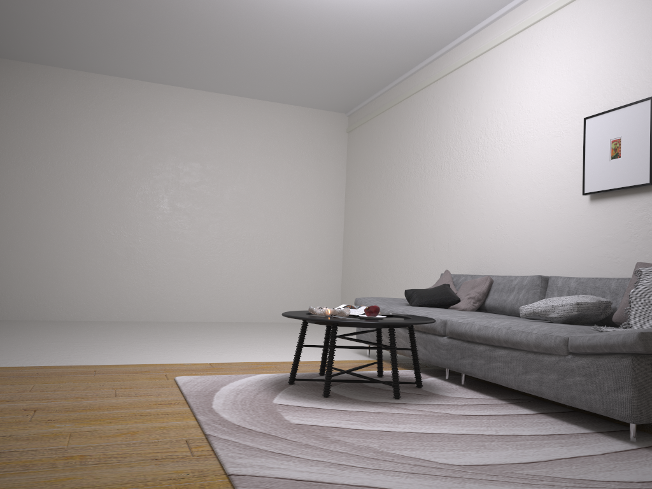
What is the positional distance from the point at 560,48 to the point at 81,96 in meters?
5.86

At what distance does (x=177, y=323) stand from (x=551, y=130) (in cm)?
514

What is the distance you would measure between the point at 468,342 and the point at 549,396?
2.45 ft

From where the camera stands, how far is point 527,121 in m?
4.84

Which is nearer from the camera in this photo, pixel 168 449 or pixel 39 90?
pixel 168 449

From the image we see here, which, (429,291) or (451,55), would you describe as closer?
(429,291)

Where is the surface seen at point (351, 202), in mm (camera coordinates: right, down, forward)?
(48, -630, 8390)

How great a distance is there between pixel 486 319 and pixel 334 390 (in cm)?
105

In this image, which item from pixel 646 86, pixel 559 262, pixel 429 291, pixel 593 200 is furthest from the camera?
pixel 429 291

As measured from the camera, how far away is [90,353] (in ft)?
14.7

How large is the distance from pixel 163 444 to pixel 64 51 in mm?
6022

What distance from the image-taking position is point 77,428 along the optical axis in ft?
7.70

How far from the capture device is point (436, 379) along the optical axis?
3.82 m

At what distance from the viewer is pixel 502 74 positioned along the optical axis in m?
5.20

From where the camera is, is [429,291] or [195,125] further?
[195,125]

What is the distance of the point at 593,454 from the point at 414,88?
17.2ft

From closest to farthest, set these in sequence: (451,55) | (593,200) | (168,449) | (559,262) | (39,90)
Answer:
(168,449) < (593,200) < (559,262) < (451,55) < (39,90)

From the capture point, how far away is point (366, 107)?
26.6ft

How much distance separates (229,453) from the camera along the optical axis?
6.76ft

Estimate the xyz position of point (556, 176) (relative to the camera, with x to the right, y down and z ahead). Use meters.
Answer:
(1.65, -0.54, 4.48)

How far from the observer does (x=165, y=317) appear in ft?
24.9

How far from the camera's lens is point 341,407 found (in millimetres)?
2863

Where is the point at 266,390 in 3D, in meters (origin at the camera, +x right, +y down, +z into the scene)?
(-0.47, 0.83, 3.21)
